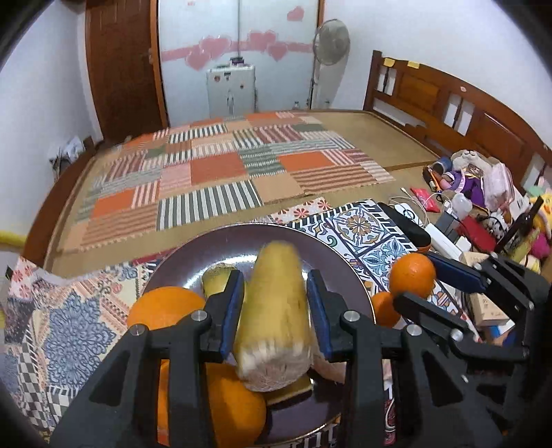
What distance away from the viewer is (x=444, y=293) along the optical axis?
0.173m

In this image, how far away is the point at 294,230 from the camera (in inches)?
8.07

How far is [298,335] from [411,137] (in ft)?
4.668

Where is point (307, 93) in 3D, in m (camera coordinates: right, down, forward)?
(0.315, -1.318, 1.871)

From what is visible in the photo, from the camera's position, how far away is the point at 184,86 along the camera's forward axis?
1.438 meters

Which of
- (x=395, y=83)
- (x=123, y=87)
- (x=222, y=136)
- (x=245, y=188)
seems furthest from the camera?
(x=123, y=87)

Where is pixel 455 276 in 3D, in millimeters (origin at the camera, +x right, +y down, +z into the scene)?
(123, 37, 103)

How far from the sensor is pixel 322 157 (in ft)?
2.448

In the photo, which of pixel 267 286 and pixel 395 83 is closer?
pixel 267 286

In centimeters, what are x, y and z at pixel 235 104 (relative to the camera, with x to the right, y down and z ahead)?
(-31.4, -89.0, 140.2)

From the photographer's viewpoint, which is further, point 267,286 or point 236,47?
point 236,47

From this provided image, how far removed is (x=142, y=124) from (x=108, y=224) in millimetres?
2121

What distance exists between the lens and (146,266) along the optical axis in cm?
20.0

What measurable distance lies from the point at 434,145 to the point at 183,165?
4.334 ft

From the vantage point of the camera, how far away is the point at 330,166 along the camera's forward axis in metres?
0.702

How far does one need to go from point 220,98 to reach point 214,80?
15.2 cm

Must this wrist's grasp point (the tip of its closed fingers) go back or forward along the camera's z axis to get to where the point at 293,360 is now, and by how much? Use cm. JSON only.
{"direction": "back", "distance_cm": 5.3}

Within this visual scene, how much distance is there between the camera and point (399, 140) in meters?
0.987

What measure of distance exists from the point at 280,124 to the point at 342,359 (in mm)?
1068

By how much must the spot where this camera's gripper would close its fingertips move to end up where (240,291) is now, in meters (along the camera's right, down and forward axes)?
(-0.018, 0.001, -0.025)

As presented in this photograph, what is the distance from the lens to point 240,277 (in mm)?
114

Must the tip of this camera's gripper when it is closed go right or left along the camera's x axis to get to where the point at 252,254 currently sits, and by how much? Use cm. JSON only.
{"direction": "left", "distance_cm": 2.3}

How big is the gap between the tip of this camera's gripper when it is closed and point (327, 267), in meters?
0.066

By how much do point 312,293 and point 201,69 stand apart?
1978 mm

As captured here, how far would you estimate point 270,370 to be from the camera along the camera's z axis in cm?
7.6

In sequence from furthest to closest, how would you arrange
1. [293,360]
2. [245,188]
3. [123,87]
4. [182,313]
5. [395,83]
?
1. [123,87]
2. [395,83]
3. [245,188]
4. [182,313]
5. [293,360]

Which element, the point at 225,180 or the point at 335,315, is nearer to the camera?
the point at 335,315
